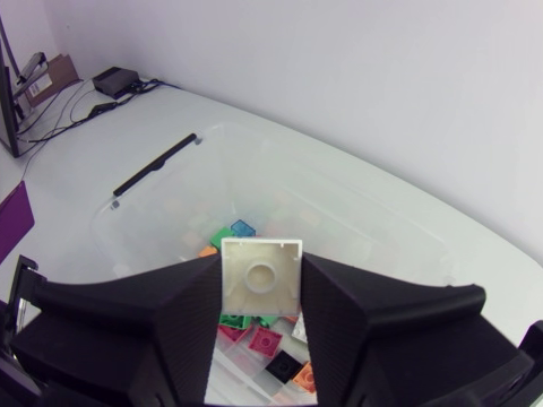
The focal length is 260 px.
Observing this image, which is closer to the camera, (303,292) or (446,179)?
(303,292)

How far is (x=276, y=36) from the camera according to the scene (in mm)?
412

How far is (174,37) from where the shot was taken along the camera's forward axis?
56.3 cm

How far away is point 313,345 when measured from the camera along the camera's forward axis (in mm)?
75

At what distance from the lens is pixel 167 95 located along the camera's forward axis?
2.253 ft

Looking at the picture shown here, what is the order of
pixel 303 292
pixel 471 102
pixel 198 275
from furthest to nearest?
1. pixel 471 102
2. pixel 303 292
3. pixel 198 275

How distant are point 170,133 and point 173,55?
276 millimetres

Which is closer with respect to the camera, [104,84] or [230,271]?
[230,271]

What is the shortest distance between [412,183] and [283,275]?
1.482 feet

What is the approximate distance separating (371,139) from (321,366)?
45.8 centimetres

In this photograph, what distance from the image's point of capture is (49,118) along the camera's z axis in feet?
2.36

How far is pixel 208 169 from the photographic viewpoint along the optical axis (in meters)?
0.29

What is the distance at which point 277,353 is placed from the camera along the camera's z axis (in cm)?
27.9

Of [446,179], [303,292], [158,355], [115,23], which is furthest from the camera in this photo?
[115,23]

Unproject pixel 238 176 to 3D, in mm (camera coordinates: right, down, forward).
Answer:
(-40, -32, 307)

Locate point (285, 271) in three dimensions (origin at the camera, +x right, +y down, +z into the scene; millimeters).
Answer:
(6, 27, 99)

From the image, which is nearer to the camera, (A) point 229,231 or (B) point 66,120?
(A) point 229,231

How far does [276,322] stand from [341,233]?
149mm

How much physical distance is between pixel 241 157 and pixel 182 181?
7.0cm

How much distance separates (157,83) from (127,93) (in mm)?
120

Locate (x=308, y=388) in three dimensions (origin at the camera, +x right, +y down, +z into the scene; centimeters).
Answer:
(4.2, 20.9, 23.3)

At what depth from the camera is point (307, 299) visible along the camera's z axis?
87mm

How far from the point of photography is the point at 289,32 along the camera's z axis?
1.284 feet
